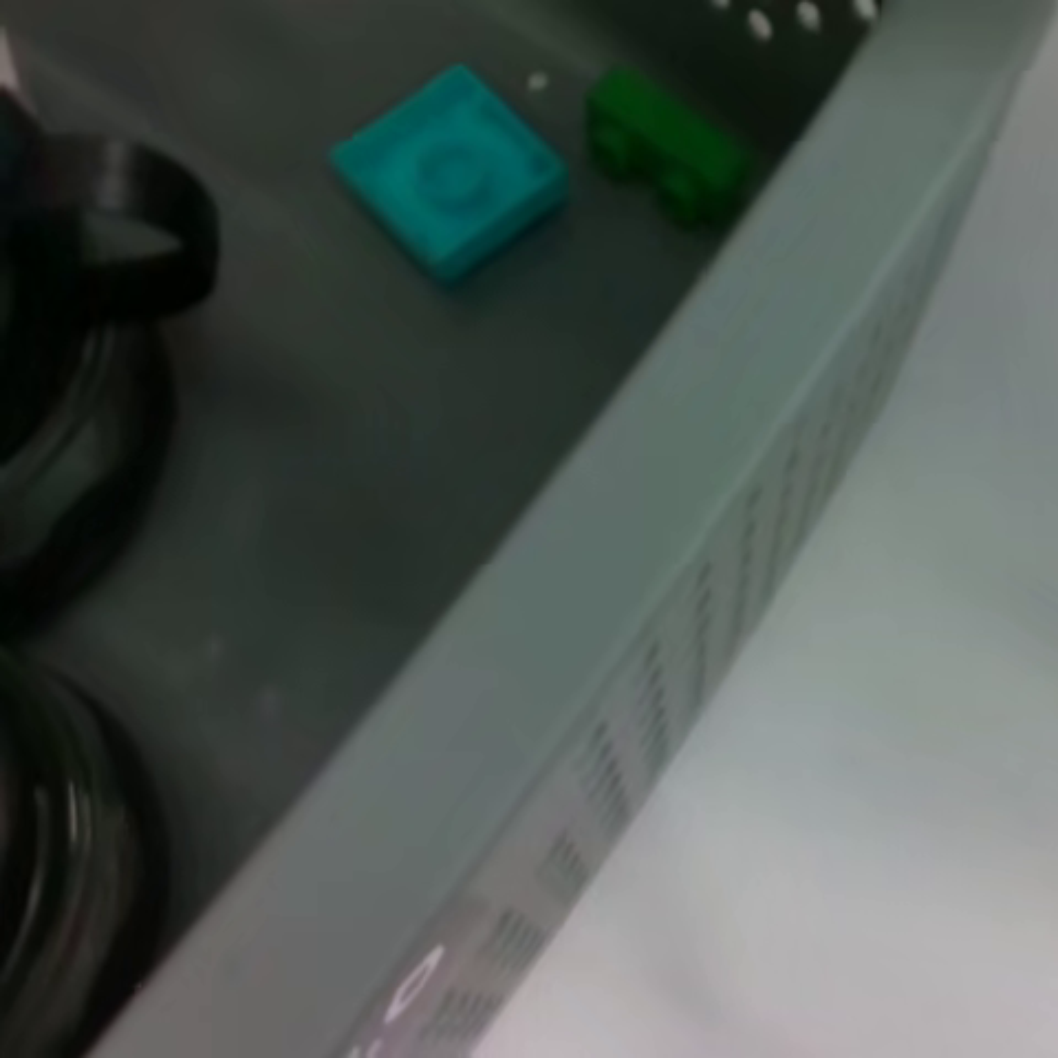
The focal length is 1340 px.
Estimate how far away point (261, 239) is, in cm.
26.1
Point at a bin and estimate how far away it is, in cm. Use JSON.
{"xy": [728, 375], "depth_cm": 8.5}
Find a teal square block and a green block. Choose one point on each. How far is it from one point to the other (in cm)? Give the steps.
Teal square block: pixel (452, 168), depth ≈ 25.7 cm
Green block: pixel (664, 144), depth ≈ 25.3 cm
Difference in the image plane ≈ 4.1 cm
Depth difference = 25.7 − 25.3 = 0.4 cm
Distance = √(difference in the image plane² + depth difference²) = √(4.1² + 0.4²) = 4.1 cm
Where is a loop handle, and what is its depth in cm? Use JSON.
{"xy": [146, 221], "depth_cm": 16.8}
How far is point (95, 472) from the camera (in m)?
0.21
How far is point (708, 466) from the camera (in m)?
0.08
